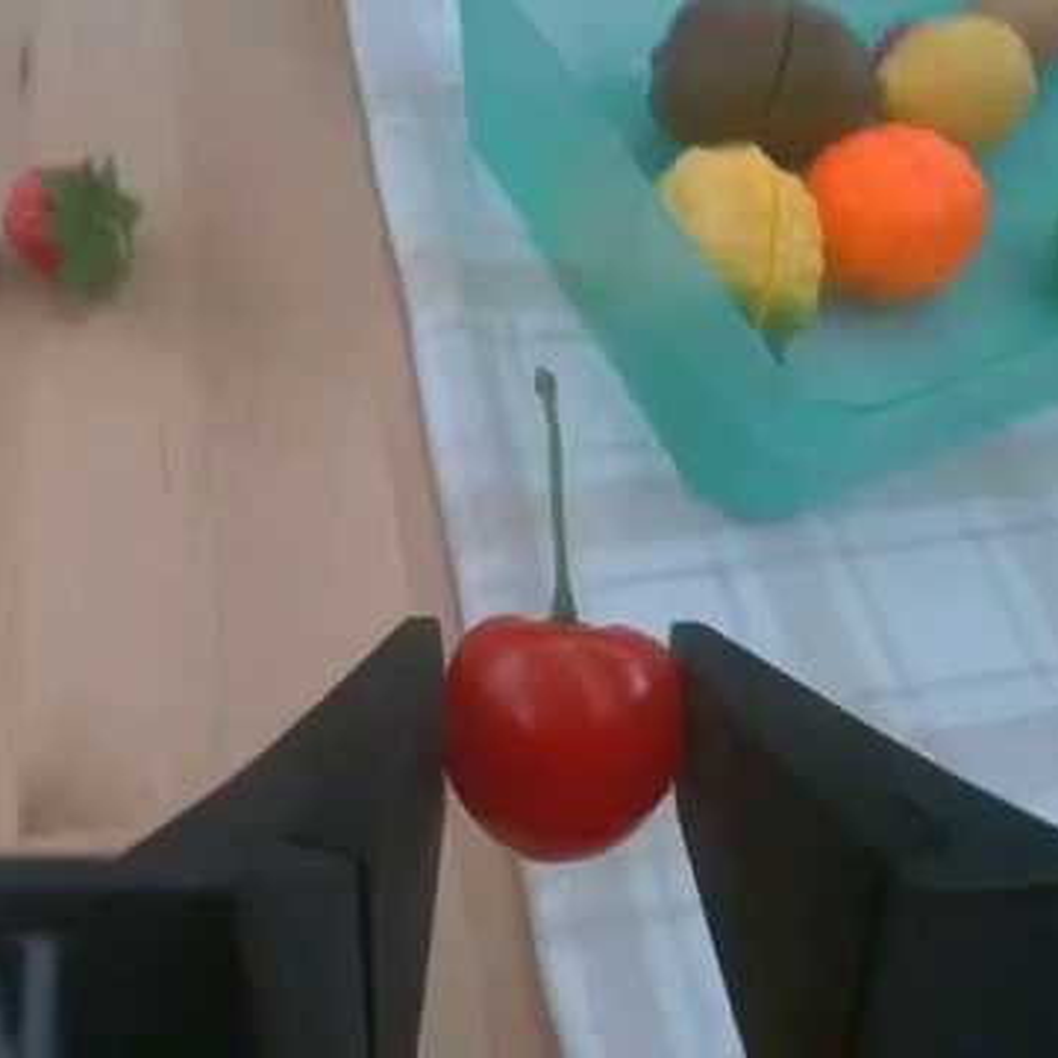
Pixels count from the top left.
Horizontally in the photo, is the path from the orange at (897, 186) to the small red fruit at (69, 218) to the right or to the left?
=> Left.
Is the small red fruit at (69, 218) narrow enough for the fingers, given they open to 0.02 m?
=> No.
